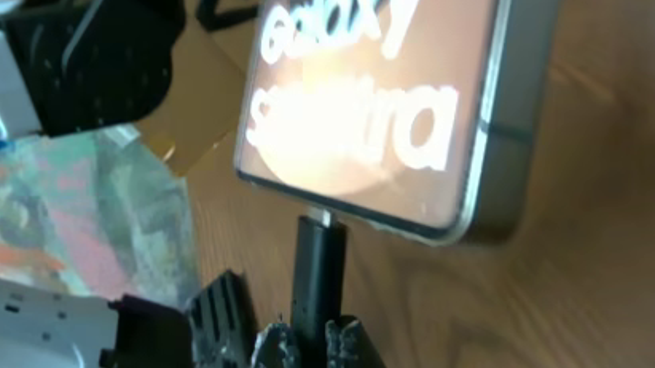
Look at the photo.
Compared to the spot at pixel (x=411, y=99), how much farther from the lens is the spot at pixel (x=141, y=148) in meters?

0.788

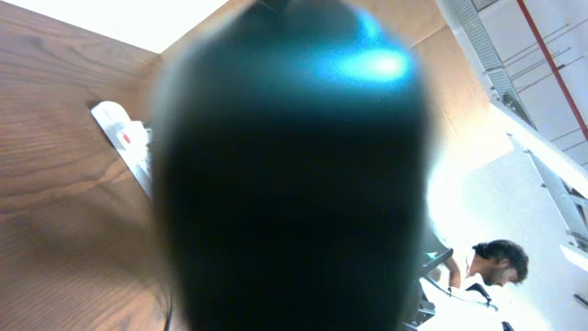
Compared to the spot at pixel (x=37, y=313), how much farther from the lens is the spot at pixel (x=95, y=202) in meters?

0.134

